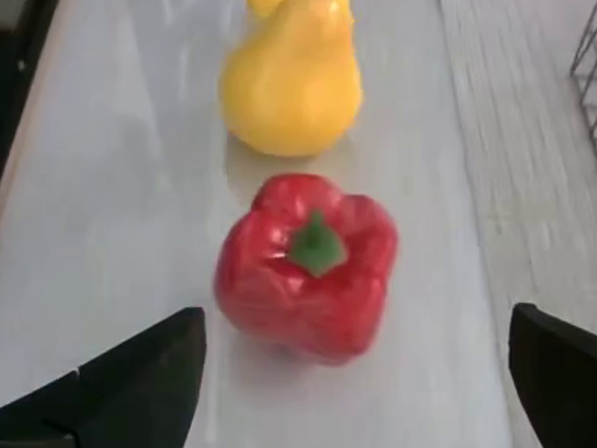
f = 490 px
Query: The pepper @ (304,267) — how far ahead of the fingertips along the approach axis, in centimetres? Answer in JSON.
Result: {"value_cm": 6.4}
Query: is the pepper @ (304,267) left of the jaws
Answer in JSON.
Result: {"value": true}
